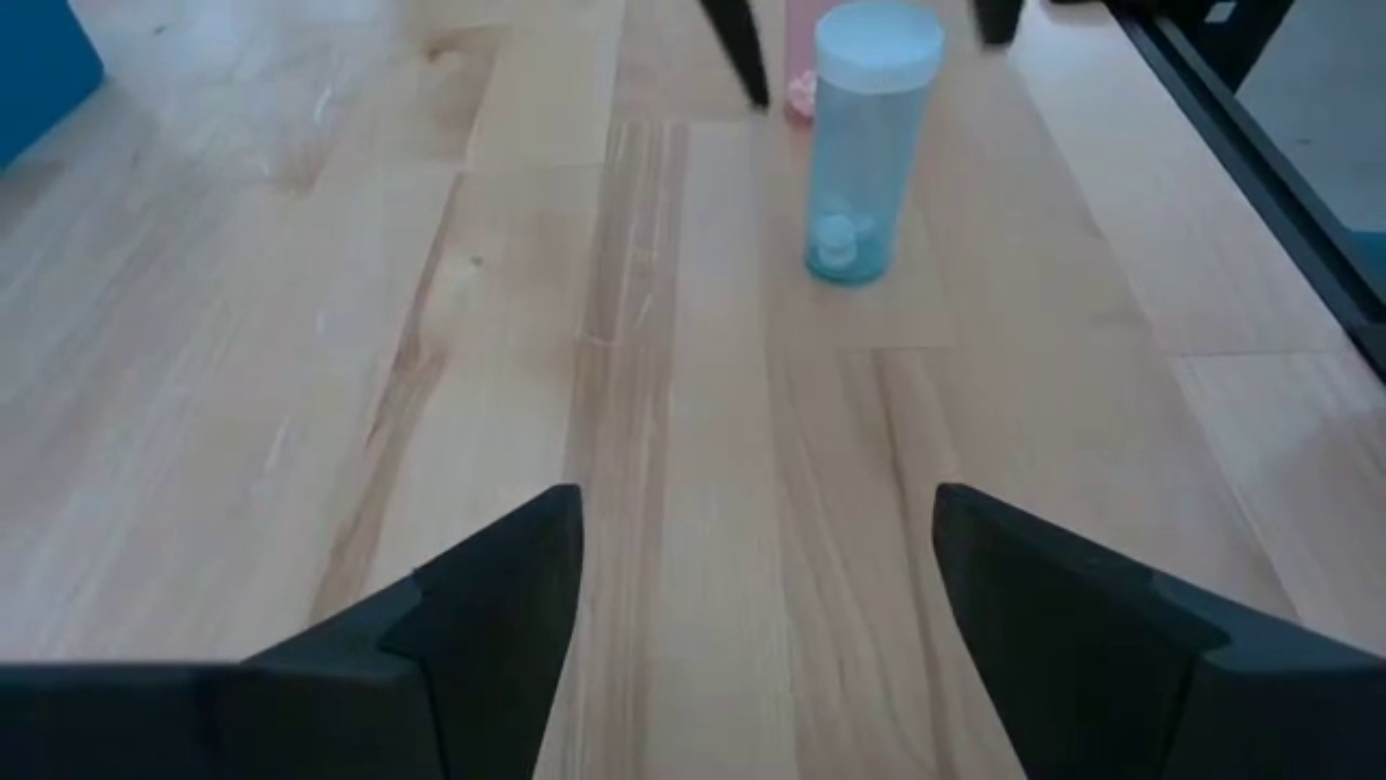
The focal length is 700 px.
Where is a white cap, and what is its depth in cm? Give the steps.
Position in the image: (878, 35)
Edge pixels: (817, 46), (943, 46)
Span in pixels = 943 - 817 = 126 px
Physical span ~ 2.4 cm
Depth = focal length * physical span / span in pixels = 700 * 2.4 / 126 = 13.3 cm
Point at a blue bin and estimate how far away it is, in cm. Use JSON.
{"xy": [50, 63], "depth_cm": 25.0}
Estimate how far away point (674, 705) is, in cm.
12.4
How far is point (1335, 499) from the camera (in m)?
0.14
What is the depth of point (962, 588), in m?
0.10
